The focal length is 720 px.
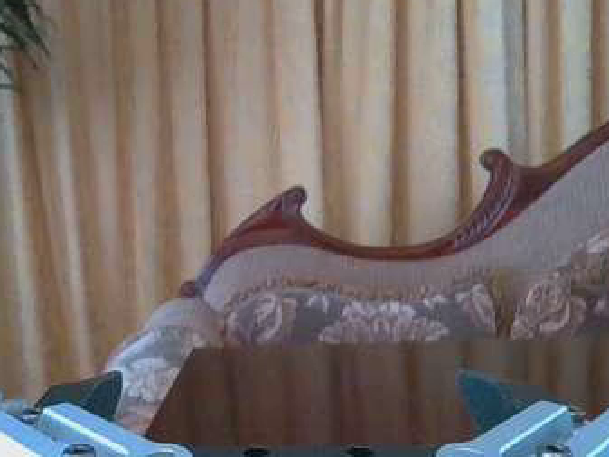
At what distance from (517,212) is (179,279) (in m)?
1.210

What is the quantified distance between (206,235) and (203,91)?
0.515m

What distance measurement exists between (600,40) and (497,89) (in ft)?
1.340

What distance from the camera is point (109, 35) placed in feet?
8.086

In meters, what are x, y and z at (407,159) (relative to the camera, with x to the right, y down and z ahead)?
(0.361, -0.243, 2.541)

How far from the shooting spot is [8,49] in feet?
7.869

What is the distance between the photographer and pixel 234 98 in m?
2.510

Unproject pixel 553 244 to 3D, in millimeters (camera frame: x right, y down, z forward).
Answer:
(663, 43, 1944)

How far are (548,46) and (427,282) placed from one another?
110.2 cm

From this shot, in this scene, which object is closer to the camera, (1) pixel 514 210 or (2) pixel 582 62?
(1) pixel 514 210

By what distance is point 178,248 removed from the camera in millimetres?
2597

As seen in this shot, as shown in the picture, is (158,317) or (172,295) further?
(172,295)

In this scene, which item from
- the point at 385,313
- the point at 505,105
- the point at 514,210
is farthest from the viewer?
the point at 505,105

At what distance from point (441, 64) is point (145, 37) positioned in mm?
1033

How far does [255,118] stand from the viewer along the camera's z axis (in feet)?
8.281

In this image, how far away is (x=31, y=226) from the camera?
2536 mm

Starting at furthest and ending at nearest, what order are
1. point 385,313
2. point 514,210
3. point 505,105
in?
point 505,105, point 514,210, point 385,313

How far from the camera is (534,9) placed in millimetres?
2476

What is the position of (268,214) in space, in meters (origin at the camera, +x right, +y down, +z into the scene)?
(-0.103, -0.041, 2.008)

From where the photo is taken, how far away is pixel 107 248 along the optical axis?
2.584 m

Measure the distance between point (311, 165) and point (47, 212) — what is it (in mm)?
979

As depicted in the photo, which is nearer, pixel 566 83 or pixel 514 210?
pixel 514 210

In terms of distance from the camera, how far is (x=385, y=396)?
2.298 ft
